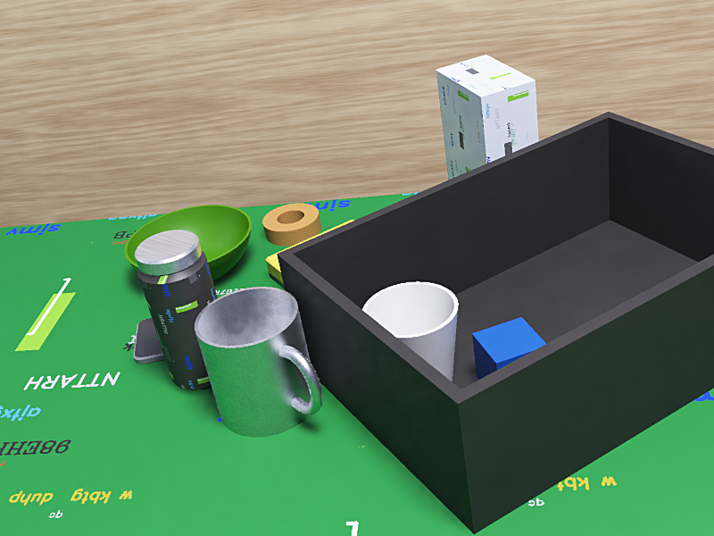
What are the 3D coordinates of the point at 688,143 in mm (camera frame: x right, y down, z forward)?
(303, -114, 855)

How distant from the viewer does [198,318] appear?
2.558 feet

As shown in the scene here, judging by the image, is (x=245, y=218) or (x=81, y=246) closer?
(x=245, y=218)

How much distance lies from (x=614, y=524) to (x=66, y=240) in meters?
0.76

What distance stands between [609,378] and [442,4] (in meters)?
0.81

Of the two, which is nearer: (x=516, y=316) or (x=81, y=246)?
(x=516, y=316)

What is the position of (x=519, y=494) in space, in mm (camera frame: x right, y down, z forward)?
(117, 162, 670)

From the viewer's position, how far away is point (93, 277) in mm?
1061

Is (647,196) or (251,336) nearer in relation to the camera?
(251,336)

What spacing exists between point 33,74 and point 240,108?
0.33m

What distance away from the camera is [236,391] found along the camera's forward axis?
2.497 ft

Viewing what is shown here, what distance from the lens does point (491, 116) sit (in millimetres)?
916

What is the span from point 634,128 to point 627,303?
29.9 centimetres

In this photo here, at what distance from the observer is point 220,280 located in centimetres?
101.3

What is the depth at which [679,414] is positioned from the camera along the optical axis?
0.73 meters

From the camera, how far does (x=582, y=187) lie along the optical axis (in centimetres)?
94.8

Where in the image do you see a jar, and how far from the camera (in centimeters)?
[177,300], 79.4 centimeters

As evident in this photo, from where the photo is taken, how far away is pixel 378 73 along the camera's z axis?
4.597ft
